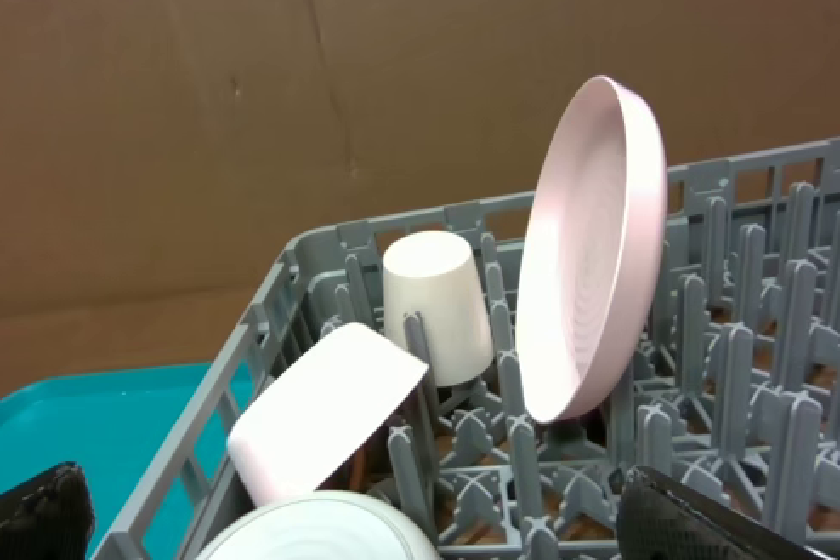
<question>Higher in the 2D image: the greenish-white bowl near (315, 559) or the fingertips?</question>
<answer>the fingertips</answer>
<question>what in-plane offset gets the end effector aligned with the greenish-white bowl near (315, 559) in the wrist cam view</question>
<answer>0.5 inches left; 3.7 inches down</answer>
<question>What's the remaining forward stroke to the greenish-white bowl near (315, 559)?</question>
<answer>2.5 inches</answer>
